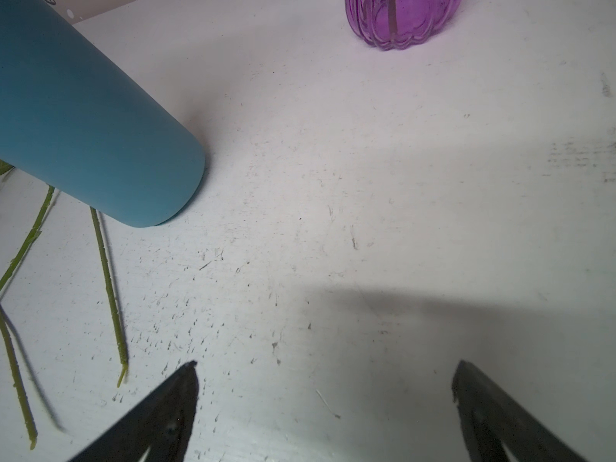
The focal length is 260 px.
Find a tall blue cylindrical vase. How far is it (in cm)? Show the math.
Pixel: (52, 109)
Edge pixels: (35, 176), (100, 52)
Span in the image = √((100 - 35)² + (176 - 52)²) = 140 px
Real span ≈ 8.8 cm
Distance from the camera = focal length · real span / span in the image = 260 · 8.8 / 140 = 16.3 cm
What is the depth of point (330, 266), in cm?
17.7
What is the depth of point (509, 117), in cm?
18.3
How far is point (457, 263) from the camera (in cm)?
15.5
